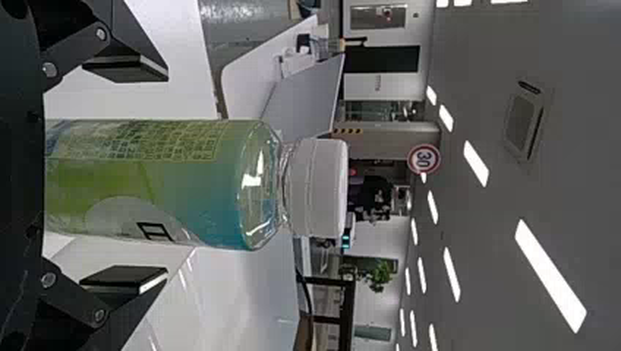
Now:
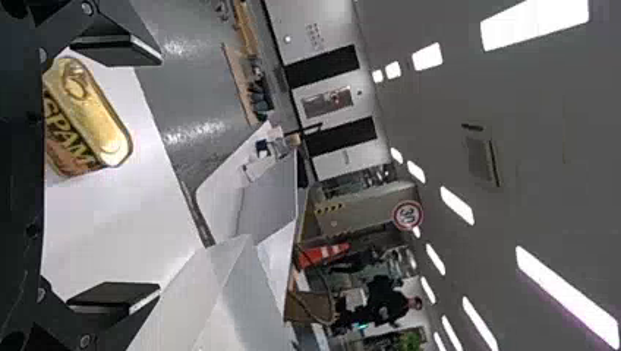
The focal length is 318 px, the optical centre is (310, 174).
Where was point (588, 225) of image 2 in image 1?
[606, 222]
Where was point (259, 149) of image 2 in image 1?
[301, 44]
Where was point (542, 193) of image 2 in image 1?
[573, 177]
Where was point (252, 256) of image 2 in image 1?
hidden
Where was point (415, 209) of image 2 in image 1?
[433, 155]
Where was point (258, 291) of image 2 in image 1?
hidden
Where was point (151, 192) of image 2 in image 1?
[167, 44]
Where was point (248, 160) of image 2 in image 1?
[285, 52]
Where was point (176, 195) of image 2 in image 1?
[200, 60]
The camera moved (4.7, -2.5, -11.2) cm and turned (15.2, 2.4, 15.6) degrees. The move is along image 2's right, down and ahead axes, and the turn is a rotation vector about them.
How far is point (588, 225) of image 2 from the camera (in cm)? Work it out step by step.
In image 1: (606, 222)
Lens distortion: small
Without the rotation = (606, 222) rotated by (-15.2, -2.4, -15.6) degrees = (607, 226)
Disparity in x = 607 - 588 = 19 px
Pixels from centre = 607 - 310 = 297 px
Depth = (focal length * move right - pixels from centre * move ahead) / disparity = (318 * 4.7 - 297 * (-11.2)) / 19 = (1494.6 - (-3326.4)) / 19 = 4821 / 19 = 253.7 cm
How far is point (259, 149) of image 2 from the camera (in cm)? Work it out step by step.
In image 1: (301, 44)
Lens distortion: small
Without the rotation = (301, 44) rotated by (-15.2, -2.4, -15.6) degrees = (267, 142)
Disparity in x = 267 - 259 = 8 px, too small to triangulate
Depth by eye: about 144.9 cm
